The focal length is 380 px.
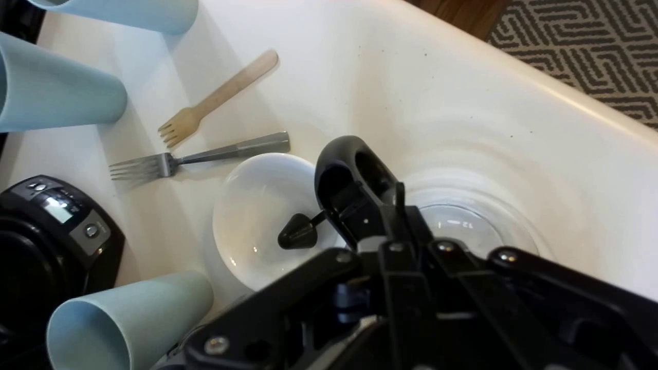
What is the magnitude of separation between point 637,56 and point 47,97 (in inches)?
52.65

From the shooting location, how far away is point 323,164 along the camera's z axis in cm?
22.8

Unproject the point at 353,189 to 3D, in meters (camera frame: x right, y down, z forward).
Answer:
(0.013, 0.001, 0.217)

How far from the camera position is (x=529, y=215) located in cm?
30.6

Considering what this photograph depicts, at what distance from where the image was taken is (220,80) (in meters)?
0.378

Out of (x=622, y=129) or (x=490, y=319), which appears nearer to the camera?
(x=490, y=319)

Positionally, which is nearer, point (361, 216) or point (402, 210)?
point (402, 210)

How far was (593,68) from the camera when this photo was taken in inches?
42.50

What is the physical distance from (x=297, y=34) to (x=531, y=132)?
21.8cm

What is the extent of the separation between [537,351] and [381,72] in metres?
0.287

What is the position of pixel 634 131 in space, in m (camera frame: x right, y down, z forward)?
(0.224, -0.042, 0.280)

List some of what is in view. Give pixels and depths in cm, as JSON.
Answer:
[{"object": "metal fork", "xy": [232, 152], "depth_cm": 37.7}, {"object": "black measuring spoon", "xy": [298, 234], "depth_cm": 34.1}]

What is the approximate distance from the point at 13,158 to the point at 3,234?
123mm

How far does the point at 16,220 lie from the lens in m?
0.417

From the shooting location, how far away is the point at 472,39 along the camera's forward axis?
306 millimetres

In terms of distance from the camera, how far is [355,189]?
0.217 meters

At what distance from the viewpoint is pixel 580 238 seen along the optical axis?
0.296m

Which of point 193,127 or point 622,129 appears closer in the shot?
point 622,129
